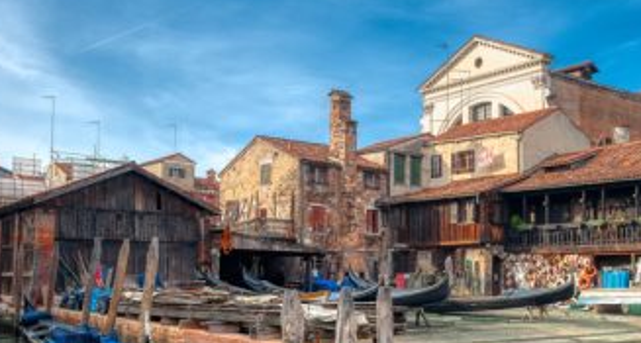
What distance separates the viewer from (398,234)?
44.1m

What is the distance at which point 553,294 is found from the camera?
30704 millimetres

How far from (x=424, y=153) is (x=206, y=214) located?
14586mm

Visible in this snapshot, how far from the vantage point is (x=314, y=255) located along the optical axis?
42944 millimetres

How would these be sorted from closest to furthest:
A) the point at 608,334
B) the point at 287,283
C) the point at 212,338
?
the point at 212,338 < the point at 608,334 < the point at 287,283

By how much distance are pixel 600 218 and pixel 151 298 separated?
816 inches

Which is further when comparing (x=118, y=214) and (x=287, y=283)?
(x=287, y=283)

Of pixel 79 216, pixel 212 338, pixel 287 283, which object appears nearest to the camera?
pixel 212 338

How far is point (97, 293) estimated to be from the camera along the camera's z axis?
96.5 feet

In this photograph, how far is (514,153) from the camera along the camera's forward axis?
137ft

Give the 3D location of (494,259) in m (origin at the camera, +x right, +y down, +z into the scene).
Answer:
(7.67, 3.88, 39.91)

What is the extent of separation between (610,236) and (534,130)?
825 centimetres

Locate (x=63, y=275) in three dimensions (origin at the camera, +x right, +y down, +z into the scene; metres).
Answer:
(-8.93, 3.63, 33.72)

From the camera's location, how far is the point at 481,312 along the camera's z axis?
3331cm

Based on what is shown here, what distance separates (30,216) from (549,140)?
76.6 ft

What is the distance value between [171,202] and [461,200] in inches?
509

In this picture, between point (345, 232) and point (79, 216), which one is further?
point (345, 232)

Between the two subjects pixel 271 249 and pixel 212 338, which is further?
pixel 271 249

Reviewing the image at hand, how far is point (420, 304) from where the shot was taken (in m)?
27.6

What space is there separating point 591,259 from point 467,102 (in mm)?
17964

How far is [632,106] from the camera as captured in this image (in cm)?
5123

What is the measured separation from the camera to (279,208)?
157ft

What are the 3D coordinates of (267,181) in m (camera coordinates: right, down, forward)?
(-2.71, 0.50, 49.12)
